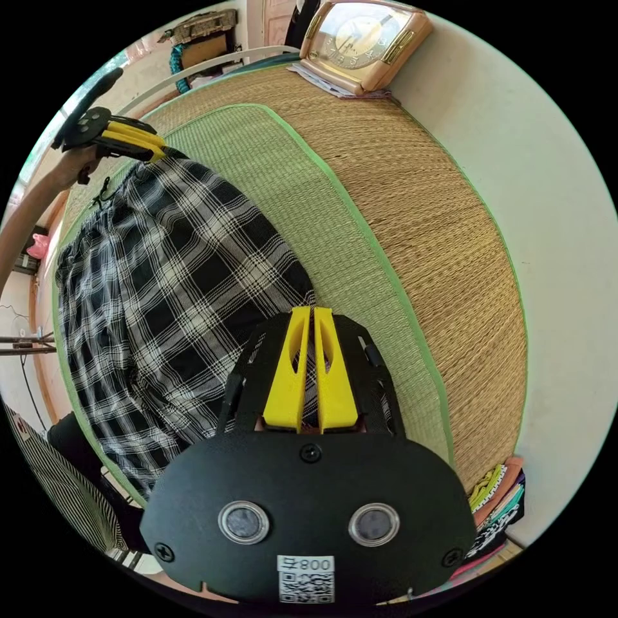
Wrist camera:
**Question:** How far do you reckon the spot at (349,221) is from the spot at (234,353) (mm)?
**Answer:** Roughly 188 mm in a straight line.

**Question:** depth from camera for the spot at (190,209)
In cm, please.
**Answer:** About 16.2 cm.

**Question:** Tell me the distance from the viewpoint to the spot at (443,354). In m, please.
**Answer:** Roughly 0.188 m.

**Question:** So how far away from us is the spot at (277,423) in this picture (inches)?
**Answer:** It's 2.3 in away.

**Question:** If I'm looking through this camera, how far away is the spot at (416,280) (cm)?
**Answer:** 18.9 cm or so.

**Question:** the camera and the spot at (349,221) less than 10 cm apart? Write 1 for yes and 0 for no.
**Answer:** 0

